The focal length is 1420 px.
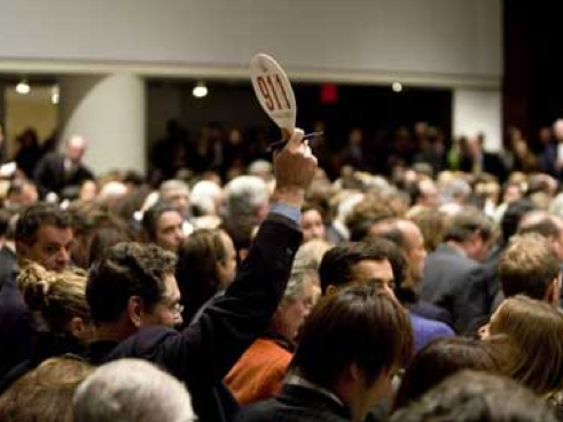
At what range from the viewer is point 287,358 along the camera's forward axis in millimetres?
5071

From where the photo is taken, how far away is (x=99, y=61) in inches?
727

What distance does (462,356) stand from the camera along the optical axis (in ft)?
12.4

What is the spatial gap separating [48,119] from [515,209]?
13.5 m

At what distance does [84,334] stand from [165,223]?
11.3 ft

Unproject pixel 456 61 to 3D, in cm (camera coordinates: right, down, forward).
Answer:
(276, -236, 2239)

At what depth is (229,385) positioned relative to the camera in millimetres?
5093

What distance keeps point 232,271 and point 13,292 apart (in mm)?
1217

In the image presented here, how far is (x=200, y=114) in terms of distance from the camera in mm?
25710

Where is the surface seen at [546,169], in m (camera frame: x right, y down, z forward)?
(4.00, -0.63, 21.46)

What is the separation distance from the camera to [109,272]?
4.61 meters

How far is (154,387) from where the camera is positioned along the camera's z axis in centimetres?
299

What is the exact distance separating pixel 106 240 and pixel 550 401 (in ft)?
11.0

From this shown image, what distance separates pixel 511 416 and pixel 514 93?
21.8m

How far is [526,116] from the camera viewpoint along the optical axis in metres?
24.0

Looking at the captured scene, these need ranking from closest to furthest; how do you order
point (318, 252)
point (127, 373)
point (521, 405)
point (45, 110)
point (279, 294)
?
point (521, 405) < point (127, 373) < point (279, 294) < point (318, 252) < point (45, 110)

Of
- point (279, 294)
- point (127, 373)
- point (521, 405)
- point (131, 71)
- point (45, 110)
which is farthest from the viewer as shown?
point (45, 110)

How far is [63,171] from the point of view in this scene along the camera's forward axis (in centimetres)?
1659

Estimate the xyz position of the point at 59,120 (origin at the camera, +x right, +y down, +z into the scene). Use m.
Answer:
(-2.97, -1.20, 18.98)

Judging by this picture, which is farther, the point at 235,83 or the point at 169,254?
the point at 235,83

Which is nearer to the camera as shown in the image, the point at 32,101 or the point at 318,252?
the point at 318,252

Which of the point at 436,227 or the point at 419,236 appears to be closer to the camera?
the point at 419,236

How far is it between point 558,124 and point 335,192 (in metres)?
9.66
